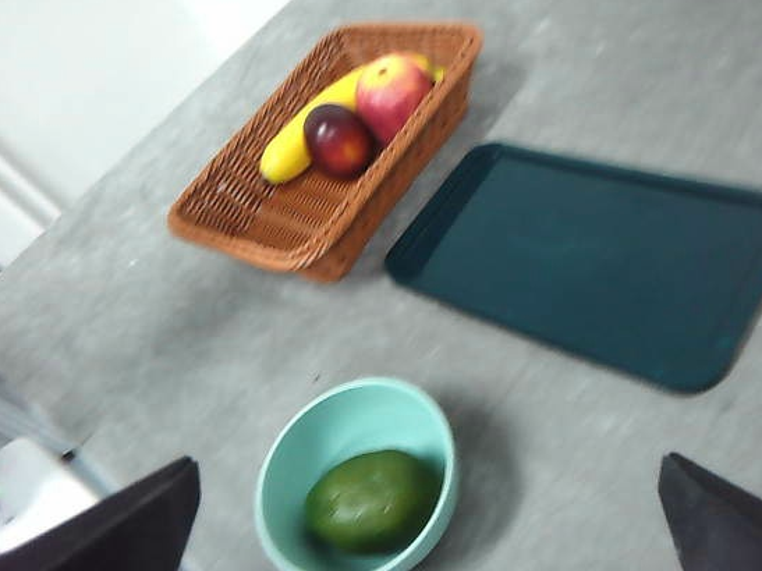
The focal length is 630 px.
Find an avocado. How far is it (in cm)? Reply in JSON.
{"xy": [372, 500], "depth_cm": 34.9}
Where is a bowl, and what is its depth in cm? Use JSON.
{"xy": [337, 425], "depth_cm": 40.1}
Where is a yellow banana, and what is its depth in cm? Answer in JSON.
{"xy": [287, 155], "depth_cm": 58.4}
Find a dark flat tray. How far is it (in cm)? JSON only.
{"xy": [599, 258], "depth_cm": 44.3}
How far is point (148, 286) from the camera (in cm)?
61.2
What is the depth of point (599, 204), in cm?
47.1
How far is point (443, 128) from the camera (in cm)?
55.9
